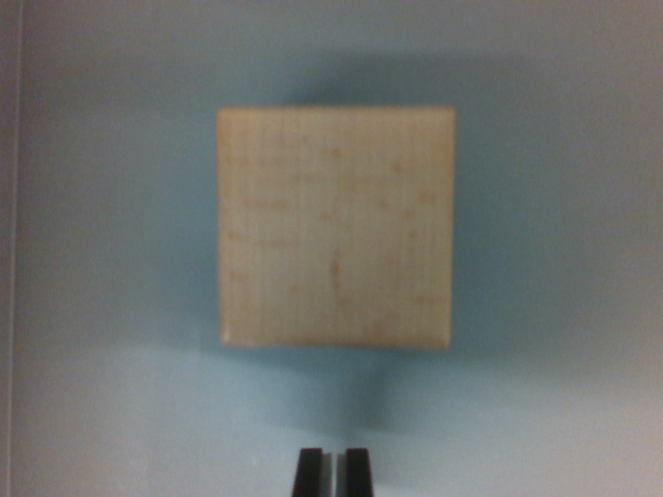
What gripper opening do I need for the wooden cube? Give it in mm. Answer: 43 mm
Tell me the distance from the viewpoint to the wooden cube. Give it in mm. Answer: 115 mm
